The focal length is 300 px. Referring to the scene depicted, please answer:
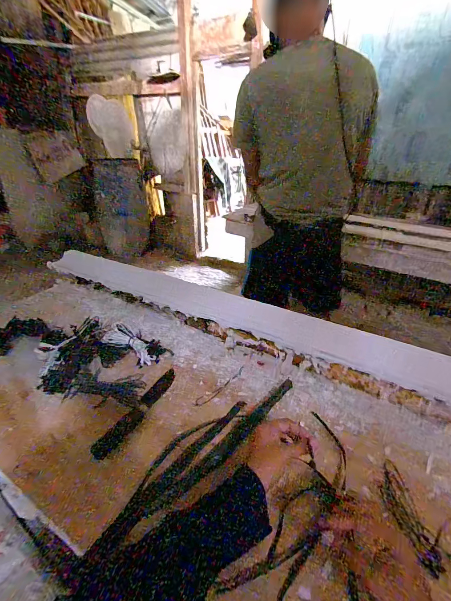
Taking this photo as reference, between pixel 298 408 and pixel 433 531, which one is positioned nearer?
pixel 433 531

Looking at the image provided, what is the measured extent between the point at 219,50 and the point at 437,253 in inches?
82.77

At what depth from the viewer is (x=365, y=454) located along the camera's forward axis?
48.0 cm

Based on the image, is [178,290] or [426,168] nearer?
[178,290]

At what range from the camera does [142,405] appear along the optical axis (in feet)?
1.799

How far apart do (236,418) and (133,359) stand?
257mm

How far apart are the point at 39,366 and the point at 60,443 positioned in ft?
0.532

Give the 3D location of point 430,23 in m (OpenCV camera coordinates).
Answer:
(1.086, -1.468, 1.577)

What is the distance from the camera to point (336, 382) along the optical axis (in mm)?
601

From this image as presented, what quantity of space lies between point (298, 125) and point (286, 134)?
4.5 centimetres

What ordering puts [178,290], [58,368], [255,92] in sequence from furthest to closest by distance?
[178,290], [255,92], [58,368]

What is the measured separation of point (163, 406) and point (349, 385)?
362 mm

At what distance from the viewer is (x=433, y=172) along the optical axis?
183.8 centimetres

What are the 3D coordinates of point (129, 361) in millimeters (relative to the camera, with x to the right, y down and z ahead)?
(-205, 130, 635)

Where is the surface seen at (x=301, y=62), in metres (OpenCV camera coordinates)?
(0.223, -0.703, 0.876)

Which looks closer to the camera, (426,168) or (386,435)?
(386,435)

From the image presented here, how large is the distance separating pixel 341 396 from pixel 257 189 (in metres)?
0.813

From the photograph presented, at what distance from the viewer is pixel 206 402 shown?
1.847 feet

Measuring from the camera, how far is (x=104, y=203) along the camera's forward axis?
254.4cm

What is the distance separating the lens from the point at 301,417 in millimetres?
533

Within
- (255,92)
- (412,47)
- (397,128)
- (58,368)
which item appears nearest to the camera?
(58,368)

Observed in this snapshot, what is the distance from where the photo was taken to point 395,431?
0.520 meters

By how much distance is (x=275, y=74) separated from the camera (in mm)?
905
